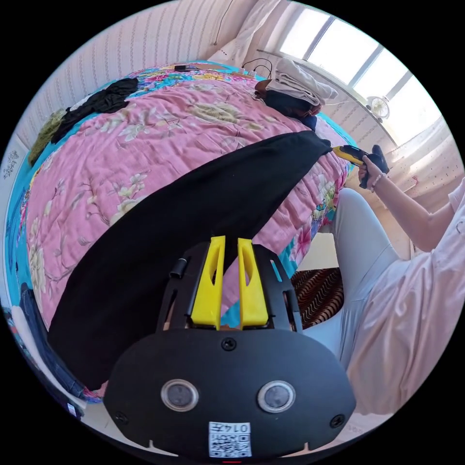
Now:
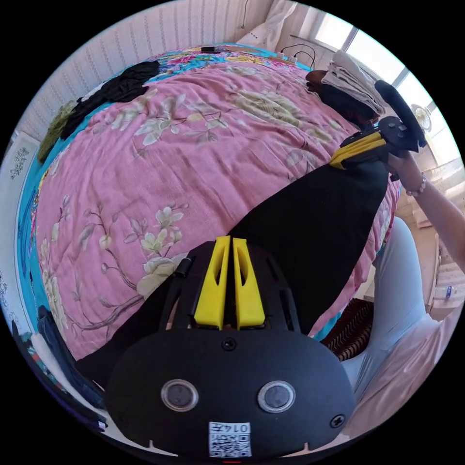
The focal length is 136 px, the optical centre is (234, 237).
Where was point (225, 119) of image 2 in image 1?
[182, 123]
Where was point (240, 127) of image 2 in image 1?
[191, 127]
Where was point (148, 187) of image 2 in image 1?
[126, 164]
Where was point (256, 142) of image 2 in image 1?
[201, 135]
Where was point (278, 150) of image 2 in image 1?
[216, 138]
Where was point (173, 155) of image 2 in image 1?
[144, 145]
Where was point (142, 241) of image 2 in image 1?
[119, 192]
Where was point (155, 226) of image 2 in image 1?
[128, 184]
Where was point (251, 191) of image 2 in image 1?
[193, 161]
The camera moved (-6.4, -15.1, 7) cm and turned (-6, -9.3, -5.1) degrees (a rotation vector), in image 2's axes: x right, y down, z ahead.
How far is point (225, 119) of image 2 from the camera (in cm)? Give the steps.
In image 1: (182, 123)
Lens distortion: too large to triangulate
Depth: about 25.2 cm
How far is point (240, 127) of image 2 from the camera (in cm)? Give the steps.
In image 1: (191, 127)
Lens distortion: too large to triangulate
Depth: about 25.4 cm
